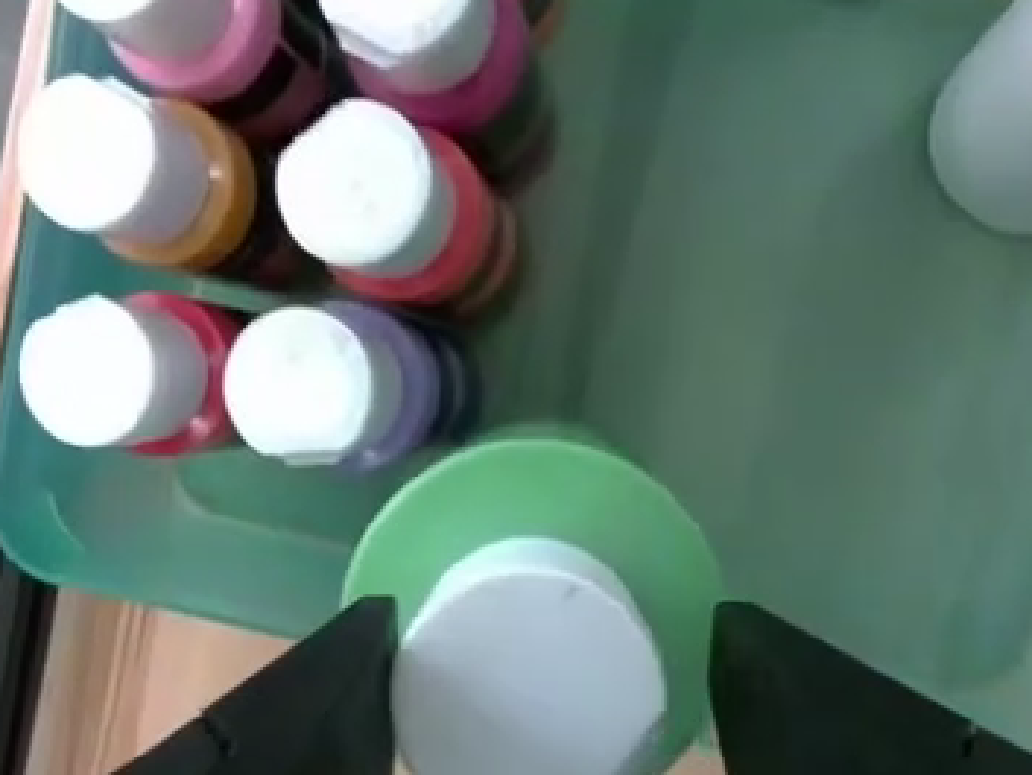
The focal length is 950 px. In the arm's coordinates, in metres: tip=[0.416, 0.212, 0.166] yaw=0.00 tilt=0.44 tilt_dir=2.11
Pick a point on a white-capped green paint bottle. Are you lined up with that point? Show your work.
White-capped green paint bottle: pixel (533, 574)
Spot straight below the gripper: (560, 661)
Error right in the image ≈ 0.000 m
Error up in the image ≈ 0.011 m
Image right, in the arm's axes = (cos(yaw), sin(yaw)) = (cos(0.00), sin(0.00)) = (1.000, 0.000)
Image up, in the arm's axes = (-sin(yaw), cos(yaw)) = (0.000, 1.000)
Move = error right × image right + error up × image up = 0.000 × (1.000, 0.000) + 0.011 × (0.000, 1.000) = (0.000, 0.011) m
Target = tip + move = (0.416, 0.212) + (0.000, 0.011) = (0.416, 0.223) m
Length of the move = √(0.000² + 0.011²) = 0.011 m
Lined up (within 0.02 m)? 0.011 < 0.02, so yes
